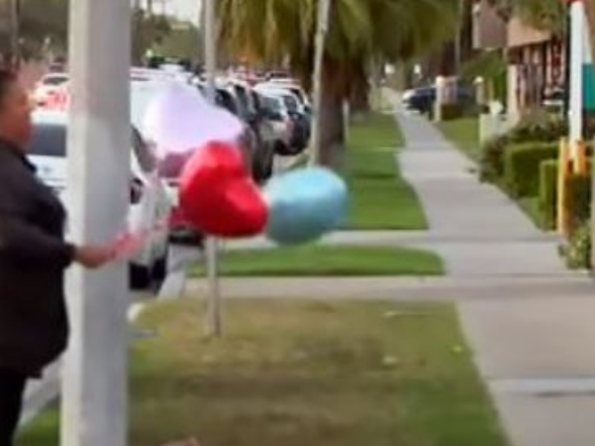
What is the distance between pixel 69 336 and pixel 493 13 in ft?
217

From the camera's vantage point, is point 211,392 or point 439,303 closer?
point 211,392

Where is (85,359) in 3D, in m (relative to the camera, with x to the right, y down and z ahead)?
(-0.76, 0.49, 9.75)

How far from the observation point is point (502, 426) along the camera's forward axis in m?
13.2

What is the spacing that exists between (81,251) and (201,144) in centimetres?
70

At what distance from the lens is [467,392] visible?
14.7 metres

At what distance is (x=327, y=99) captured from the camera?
46.7m

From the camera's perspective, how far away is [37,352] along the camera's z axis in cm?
907

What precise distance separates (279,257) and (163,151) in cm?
1691

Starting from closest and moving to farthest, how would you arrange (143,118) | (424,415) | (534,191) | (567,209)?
(143,118) → (424,415) → (567,209) → (534,191)

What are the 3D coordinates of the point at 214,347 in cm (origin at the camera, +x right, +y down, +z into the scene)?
(-53, 79, 1733)

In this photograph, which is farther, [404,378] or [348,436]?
[404,378]

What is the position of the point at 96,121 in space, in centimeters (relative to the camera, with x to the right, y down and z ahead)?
(-72, -36, 971)

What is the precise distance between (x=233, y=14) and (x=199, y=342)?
93.2 ft

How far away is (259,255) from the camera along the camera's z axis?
27.1m

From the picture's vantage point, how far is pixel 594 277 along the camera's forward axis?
2294cm

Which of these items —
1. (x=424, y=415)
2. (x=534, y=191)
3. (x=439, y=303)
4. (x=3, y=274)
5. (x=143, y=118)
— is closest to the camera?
(x=3, y=274)

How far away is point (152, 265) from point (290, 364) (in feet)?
27.8

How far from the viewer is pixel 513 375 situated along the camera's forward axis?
15.7 m

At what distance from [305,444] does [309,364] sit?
386 centimetres

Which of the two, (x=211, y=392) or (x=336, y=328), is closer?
(x=211, y=392)

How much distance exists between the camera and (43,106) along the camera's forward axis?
27.7 m

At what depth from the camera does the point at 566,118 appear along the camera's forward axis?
36.1m
